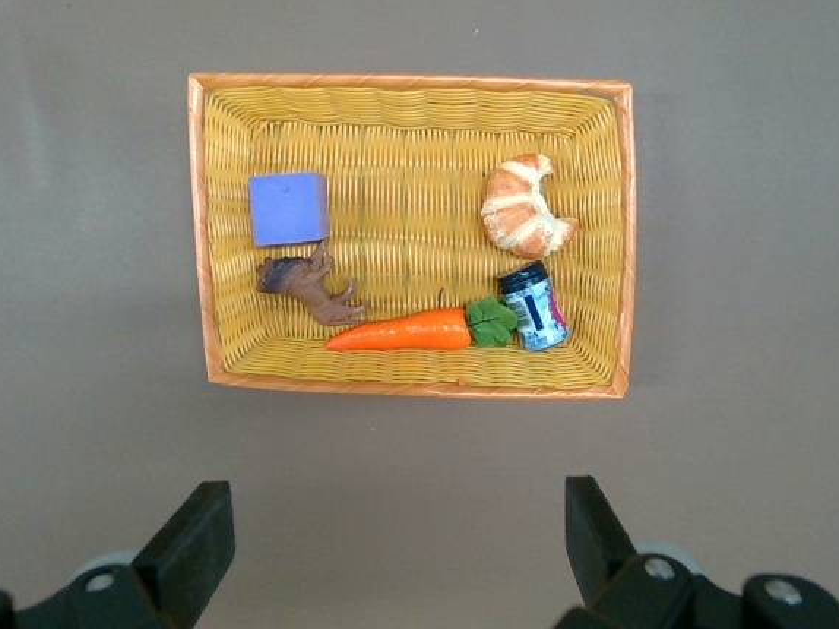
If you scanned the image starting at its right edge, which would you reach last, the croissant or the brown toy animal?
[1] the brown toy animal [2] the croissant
[1]
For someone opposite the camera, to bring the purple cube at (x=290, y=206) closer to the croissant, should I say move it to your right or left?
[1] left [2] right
[1]
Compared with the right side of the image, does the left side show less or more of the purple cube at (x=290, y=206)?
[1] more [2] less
[1]
